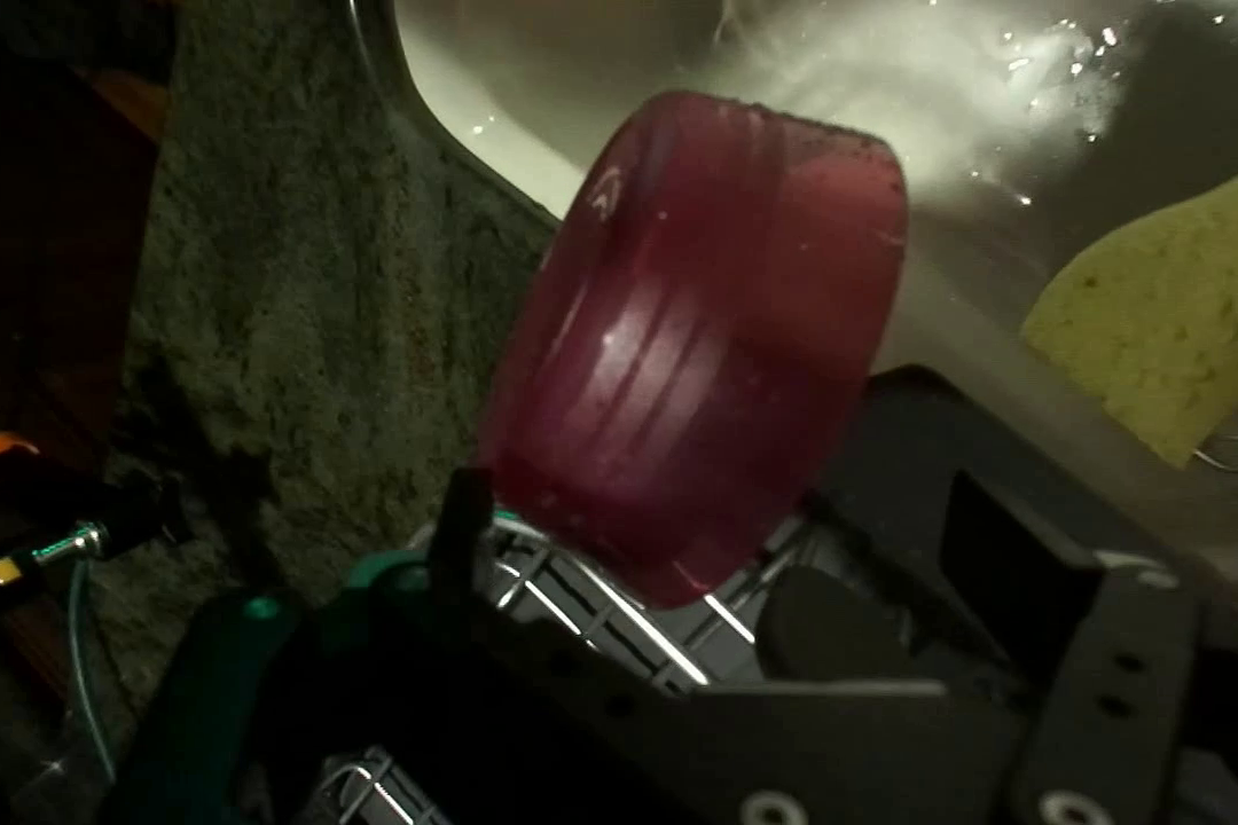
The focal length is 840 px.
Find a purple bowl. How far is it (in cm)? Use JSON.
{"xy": [699, 343], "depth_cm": 14.1}
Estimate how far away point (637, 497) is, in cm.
15.0
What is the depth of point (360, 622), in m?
0.113
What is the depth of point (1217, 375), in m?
0.274
